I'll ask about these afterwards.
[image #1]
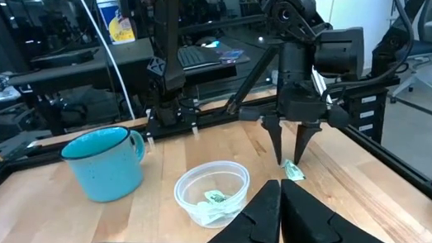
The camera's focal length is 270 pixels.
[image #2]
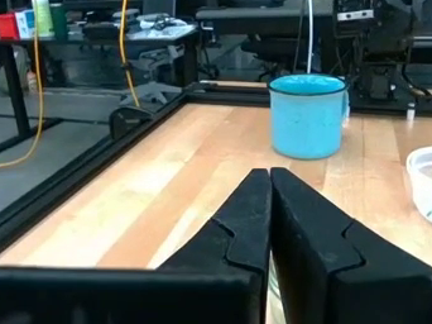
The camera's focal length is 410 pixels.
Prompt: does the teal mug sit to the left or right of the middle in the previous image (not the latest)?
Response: Left

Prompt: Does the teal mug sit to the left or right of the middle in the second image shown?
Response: Right

